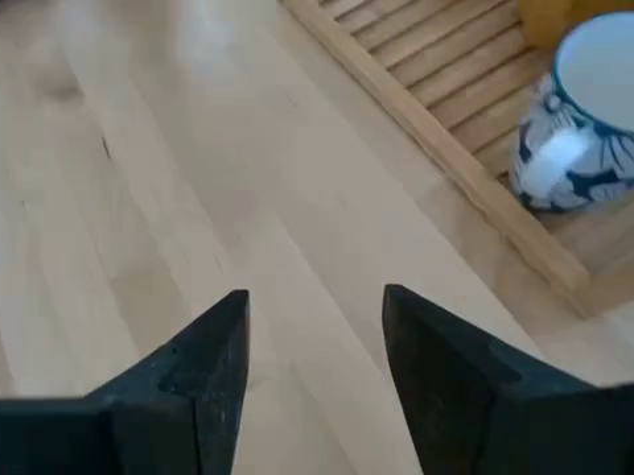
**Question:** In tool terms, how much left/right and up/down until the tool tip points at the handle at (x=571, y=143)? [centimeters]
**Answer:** 14.7 cm to the right / 2.3 cm up.

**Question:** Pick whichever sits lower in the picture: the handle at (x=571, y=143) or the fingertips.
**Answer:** The fingertips.

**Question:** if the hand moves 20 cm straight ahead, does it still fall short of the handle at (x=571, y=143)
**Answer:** No.

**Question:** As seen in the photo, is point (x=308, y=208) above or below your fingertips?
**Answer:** Above.

